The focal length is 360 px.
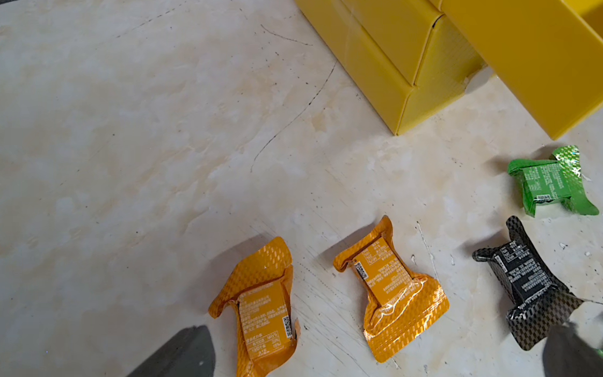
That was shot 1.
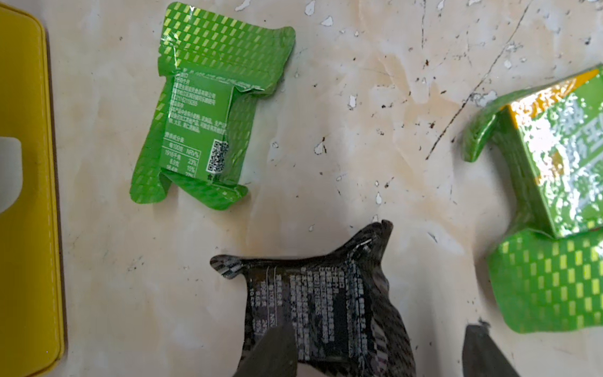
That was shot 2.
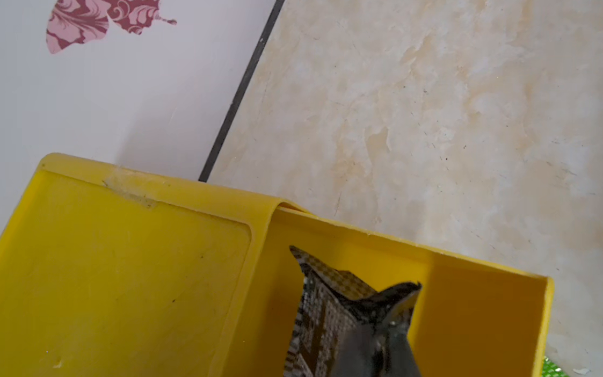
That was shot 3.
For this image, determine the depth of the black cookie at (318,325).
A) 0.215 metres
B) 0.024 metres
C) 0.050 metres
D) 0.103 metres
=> D
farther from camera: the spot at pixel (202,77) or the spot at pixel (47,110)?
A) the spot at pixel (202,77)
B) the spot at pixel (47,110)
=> A
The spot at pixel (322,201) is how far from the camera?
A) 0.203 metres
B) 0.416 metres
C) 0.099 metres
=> B
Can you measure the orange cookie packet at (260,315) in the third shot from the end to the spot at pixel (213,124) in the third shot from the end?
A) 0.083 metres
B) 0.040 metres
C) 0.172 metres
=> C
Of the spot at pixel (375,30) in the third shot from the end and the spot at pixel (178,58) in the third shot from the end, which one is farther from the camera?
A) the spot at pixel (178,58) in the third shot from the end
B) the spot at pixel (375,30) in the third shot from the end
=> A
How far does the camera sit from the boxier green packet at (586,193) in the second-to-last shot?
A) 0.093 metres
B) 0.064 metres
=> A
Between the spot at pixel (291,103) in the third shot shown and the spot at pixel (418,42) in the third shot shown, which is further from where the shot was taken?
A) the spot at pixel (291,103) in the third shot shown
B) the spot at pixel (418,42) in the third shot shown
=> A
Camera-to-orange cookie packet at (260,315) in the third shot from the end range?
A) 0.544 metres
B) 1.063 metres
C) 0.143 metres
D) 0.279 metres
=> D
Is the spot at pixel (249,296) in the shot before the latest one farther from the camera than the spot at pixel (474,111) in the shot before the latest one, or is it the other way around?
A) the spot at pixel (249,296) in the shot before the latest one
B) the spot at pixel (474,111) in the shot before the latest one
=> A
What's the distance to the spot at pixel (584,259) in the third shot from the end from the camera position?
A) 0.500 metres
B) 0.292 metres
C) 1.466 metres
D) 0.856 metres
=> B
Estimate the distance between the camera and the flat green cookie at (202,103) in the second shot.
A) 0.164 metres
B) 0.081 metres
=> A
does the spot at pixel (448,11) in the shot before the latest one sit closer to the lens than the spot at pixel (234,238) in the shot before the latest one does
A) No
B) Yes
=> B
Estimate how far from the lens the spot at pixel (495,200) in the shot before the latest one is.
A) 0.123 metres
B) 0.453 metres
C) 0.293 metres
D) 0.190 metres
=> A
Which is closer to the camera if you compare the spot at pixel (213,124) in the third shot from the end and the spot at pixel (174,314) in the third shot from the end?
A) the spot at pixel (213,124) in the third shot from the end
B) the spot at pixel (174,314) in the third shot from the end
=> B
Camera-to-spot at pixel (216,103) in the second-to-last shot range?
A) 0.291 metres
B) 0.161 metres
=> B
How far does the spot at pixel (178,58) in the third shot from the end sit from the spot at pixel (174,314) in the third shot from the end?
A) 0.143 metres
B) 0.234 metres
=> B
